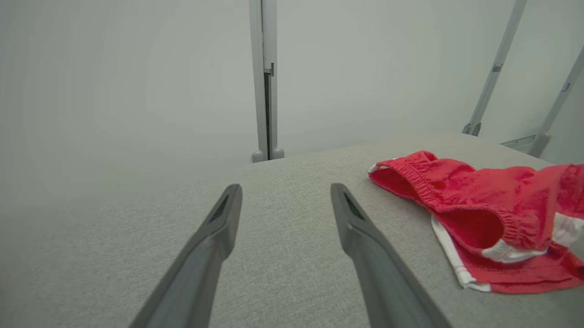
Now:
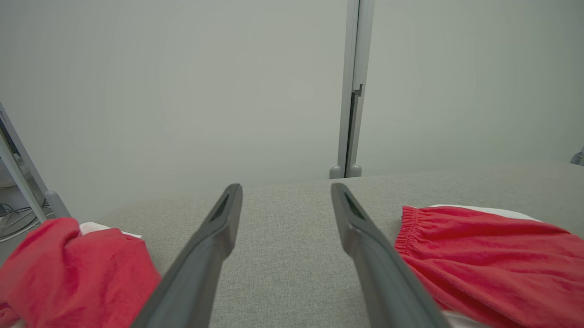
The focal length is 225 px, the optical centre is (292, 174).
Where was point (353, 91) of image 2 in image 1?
[265, 71]
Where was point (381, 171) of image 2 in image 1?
[303, 152]
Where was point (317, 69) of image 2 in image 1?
[222, 45]
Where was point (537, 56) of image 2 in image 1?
[432, 36]
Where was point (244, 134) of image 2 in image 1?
[144, 122]
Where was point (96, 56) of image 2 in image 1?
out of view
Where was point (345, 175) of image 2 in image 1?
[268, 157]
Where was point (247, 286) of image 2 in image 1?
[107, 305]
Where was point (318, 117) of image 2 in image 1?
[230, 99]
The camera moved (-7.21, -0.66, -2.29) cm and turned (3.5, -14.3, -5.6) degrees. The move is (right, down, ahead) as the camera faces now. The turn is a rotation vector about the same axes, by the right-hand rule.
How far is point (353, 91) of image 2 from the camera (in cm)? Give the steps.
In image 1: (265, 71)
Lens distortion: small
Without the rotation = (265, 71) rotated by (-3.5, 14.3, 5.6) degrees = (331, 87)
Parallax in x = 331 − 353 = -22 px
Pixels from centre = 331 − 292 = 39 px
Depth = (focal length × move right − pixels from centre × move ahead) ÷ parallax = (225 × (-7.21) − 39 × (-2.29)) ÷ (-22) = (-1622.25 − (-89.31)) ÷ (-22) = -1532.94 ÷ (-22) = 69.7 cm
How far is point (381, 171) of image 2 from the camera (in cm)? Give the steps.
In image 1: (303, 152)
Lens distortion: small
Without the rotation = (303, 152) rotated by (-3.5, 14.3, 5.6) degrees = (363, 169)
Parallax in x = 363 − 381 = -18 px
Pixels from centre = 363 − 292 = 71 px
Depth = (focal length × move right − pixels from centre × move ahead) ÷ parallax = (225 × (-7.21) − 71 × (-2.29)) ÷ (-18) = (-1622.25 − (-162.59)) ÷ (-18) = -1459.66 ÷ (-18) = 81.1 cm
